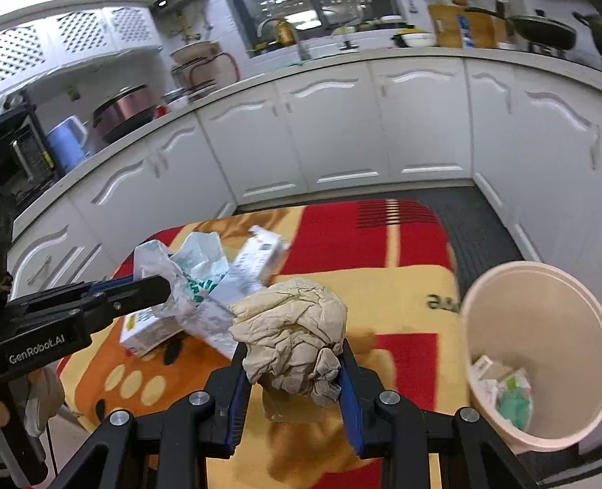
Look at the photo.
**How far does the spot at pixel (467,188) sit from the spot at pixel (326,141), in m?**
0.79 m.

**Estimate how far from the lens the spot at pixel (397,176) is. Answer in m.**
1.34 m.

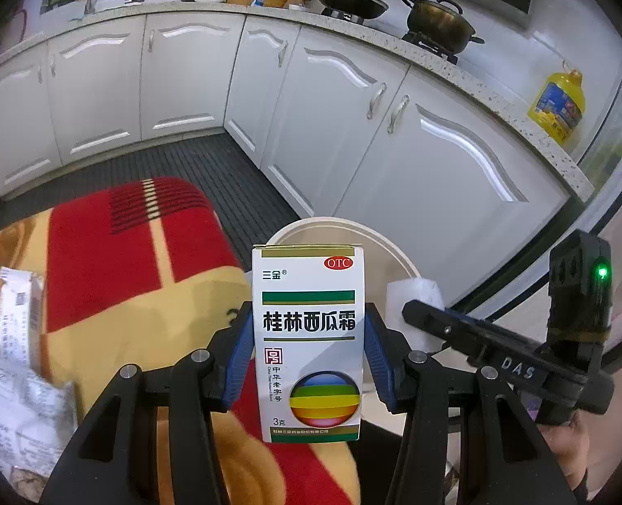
**How far does the spot at pixel (239,253) sit from the spot at pixel (325,372), in m?**
0.78 m.

**Estimate how far from the lens the spot at pixel (229,102) is. Answer in m.**
1.10 m.

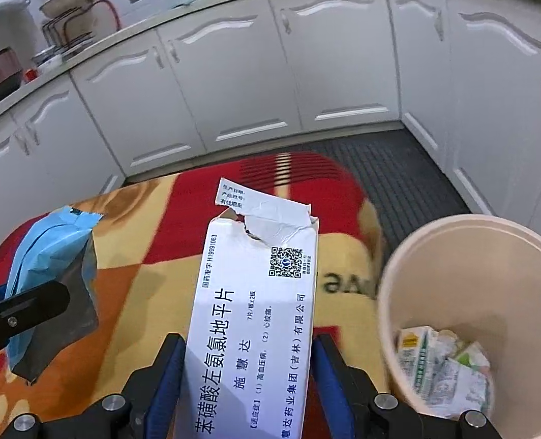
**How far does the spot at pixel (339,23) sit from the spot at pixel (308,324), in m?**
1.28 m.

**Estimate how far from the lens the spot at pixel (116,284) is. Answer in m.**
0.26 m.

